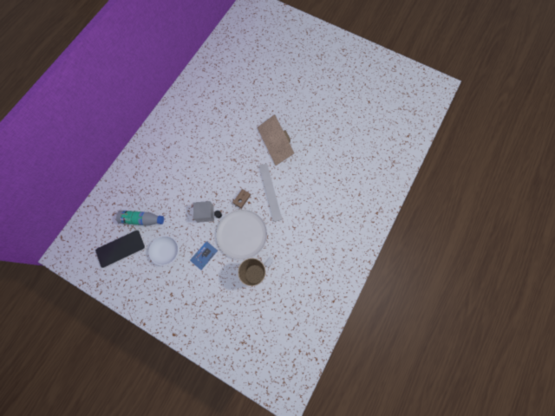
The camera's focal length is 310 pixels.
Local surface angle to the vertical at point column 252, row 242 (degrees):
90
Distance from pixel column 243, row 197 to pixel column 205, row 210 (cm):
13.7
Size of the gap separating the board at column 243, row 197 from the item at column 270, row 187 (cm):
5.5
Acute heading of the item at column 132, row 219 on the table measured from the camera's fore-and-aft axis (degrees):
84
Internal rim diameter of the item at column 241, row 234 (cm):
17.1
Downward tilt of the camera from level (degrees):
75
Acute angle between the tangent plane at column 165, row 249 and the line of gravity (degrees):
89
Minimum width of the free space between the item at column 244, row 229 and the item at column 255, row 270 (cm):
2.2
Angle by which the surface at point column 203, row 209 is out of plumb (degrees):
90
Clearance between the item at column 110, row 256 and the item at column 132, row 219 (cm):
1.6
